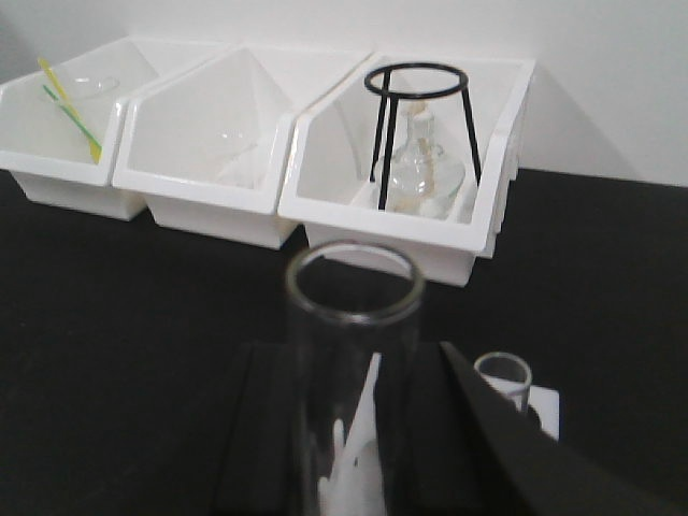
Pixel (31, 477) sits 11.5 inches from the camera.
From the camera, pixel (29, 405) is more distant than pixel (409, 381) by 9.4 inches.
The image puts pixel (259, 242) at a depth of 18.0 inches.
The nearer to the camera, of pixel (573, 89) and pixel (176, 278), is pixel (176, 278).
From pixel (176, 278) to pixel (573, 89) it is 15.5 inches.
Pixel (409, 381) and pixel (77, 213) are 20.2 inches apart.
